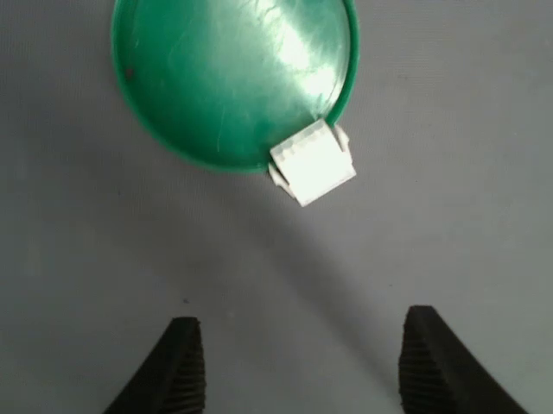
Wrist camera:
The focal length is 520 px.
Q1. what is distance of the otherwise bare lid at 225,77 to the camera
Options: 10.1 centimetres | 18.9 centimetres
A1. 18.9 centimetres

Q2. the point at 336,119 further from lens than the point at 428,314
Options: Yes | No
A2. Yes

Q3. Give me the range from the camera to the terminal at 313,162.
Options: 8.3 centimetres | 88.5 centimetres | 40.3 centimetres | 18.3 centimetres
A3. 18.3 centimetres

Q4. How much is the distance from the point at 532,49 to the terminal at 313,162?
Options: 18.5 centimetres | 68.3 centimetres | 35.5 centimetres | 9.6 centimetres
A4. 9.6 centimetres

Q5. Need depth of the point at 270,141 from the camera.
Options: 57.7 centimetres | 11.4 centimetres | 33.6 centimetres | 19.6 centimetres
A5. 19.6 centimetres

Q6. The point at 448,262 and the point at 122,398: which is further from the camera?
Options: the point at 448,262 | the point at 122,398
A6. the point at 448,262

